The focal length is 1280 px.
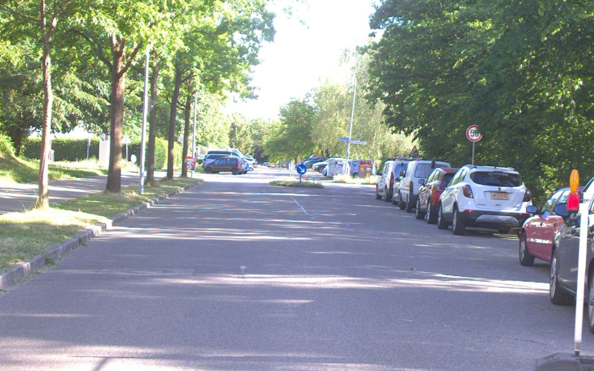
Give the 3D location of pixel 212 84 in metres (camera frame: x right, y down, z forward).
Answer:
(-4.92, -5.85, 74.61)

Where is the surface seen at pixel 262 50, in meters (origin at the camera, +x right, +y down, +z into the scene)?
(-1.74, -6.83, 64.88)

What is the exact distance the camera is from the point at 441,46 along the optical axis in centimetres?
4943

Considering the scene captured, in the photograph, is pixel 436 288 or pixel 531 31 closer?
pixel 436 288

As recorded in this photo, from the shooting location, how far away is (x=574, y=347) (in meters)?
11.3

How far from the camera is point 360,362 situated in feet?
32.5

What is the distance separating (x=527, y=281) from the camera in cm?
1793

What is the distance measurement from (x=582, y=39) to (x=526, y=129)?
32.2 ft

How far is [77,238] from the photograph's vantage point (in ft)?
69.4

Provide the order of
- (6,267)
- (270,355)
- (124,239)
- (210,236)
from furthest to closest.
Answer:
1. (210,236)
2. (124,239)
3. (6,267)
4. (270,355)

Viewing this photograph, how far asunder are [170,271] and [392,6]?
49105 mm

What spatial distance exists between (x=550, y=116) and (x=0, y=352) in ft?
88.5

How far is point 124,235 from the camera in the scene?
968 inches

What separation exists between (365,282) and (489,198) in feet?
44.2

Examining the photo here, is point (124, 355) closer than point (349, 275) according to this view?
Yes

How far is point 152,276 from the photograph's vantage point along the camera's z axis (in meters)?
16.4

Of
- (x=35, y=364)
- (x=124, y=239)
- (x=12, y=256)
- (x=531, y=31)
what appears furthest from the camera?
(x=531, y=31)

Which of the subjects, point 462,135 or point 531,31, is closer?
point 531,31

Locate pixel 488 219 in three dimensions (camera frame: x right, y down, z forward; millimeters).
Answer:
(4367, 763, 29081)

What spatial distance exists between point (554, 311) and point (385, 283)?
2564 mm

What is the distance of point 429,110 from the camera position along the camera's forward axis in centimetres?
5467

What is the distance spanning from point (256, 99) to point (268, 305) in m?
63.5

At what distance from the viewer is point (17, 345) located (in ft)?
34.2
